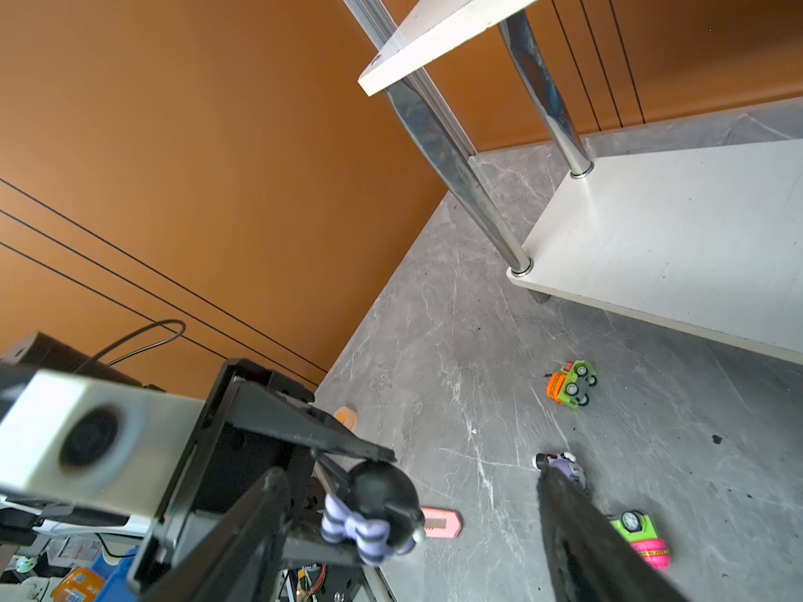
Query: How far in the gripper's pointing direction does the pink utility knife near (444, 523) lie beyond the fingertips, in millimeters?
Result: 174 millimeters more.
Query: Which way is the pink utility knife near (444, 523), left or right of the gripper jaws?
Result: Right, judging by the image.
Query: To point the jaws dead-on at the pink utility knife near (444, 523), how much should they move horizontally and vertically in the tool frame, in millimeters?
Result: Move the gripper 41 millimeters to the right and 314 millimeters down.
